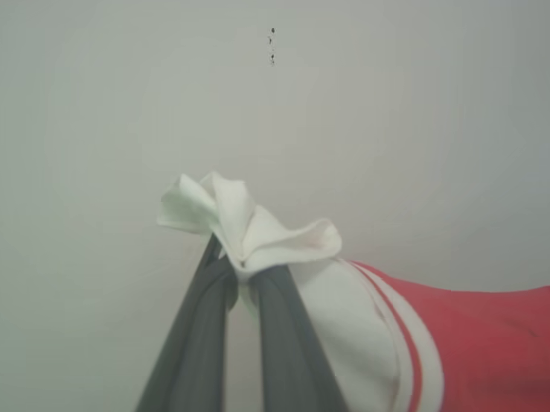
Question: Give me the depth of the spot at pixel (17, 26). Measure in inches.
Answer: 11.3 in

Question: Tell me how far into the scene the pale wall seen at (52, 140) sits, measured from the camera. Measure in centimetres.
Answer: 31.1 cm

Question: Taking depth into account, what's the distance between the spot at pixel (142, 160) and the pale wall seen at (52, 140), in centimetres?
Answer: 10.0 cm

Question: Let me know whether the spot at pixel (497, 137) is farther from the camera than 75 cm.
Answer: No

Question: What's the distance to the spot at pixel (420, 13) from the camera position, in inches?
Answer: 15.9 in

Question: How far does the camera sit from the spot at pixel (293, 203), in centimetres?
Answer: 38.0 cm

